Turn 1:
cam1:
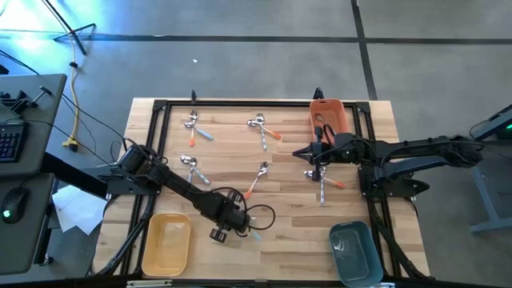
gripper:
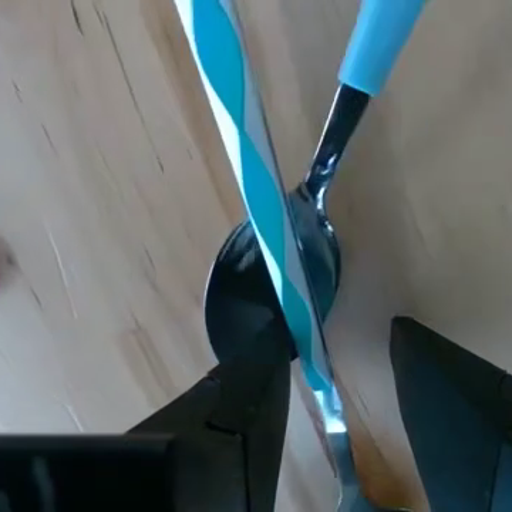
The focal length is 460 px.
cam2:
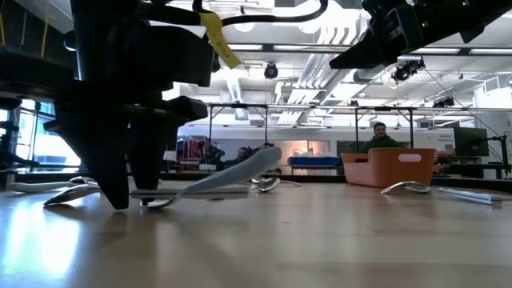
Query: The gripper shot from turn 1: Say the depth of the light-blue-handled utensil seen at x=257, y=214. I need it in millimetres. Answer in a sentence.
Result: The light-blue-handled utensil seen at x=257, y=214 sits 82mm from the camera.
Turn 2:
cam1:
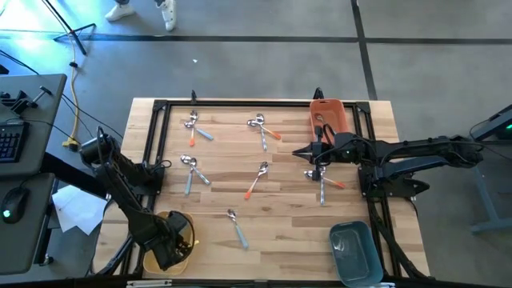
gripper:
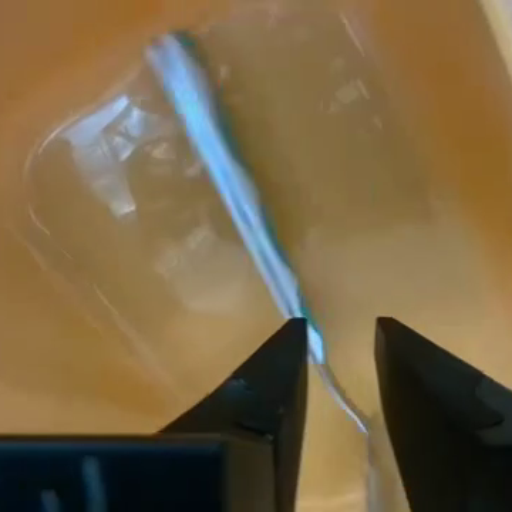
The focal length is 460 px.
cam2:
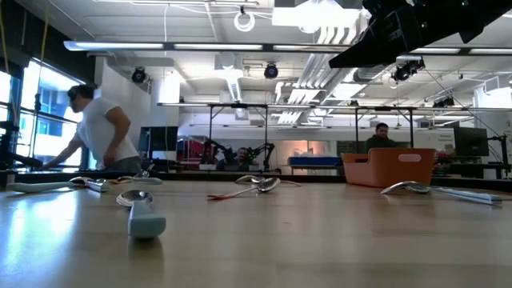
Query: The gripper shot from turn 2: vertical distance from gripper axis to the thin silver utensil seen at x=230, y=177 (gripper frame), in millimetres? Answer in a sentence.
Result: In the tool frame, the up-or-down offset from the tool line to the thin silver utensil seen at x=230, y=177 is 33mm up.
